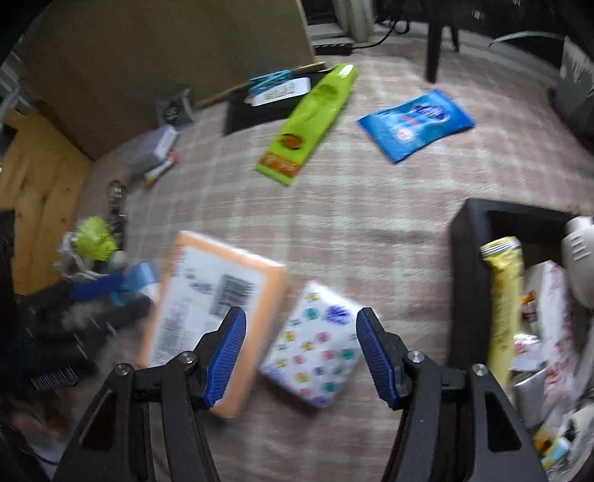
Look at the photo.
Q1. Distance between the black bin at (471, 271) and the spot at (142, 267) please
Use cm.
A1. around 30.3 centimetres

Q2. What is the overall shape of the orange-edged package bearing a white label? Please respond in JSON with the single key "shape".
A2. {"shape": "rectangular"}

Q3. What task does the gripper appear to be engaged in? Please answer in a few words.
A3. Picking up packaged items

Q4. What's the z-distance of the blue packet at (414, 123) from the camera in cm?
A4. around 22.0 centimetres

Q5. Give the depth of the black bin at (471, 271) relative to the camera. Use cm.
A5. around 13.5 centimetres

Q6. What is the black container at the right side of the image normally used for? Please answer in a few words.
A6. Holding or storing items

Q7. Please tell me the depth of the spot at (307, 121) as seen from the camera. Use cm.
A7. around 24.7 centimetres

